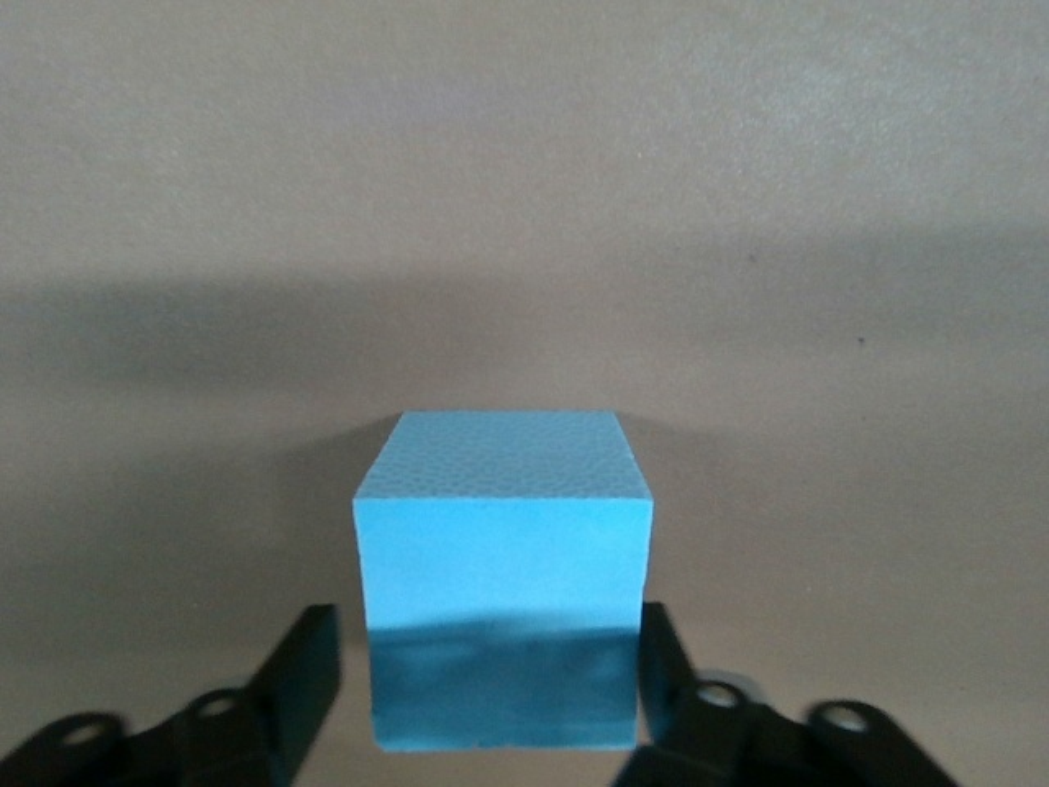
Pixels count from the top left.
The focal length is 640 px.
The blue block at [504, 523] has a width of 0.055 meters.
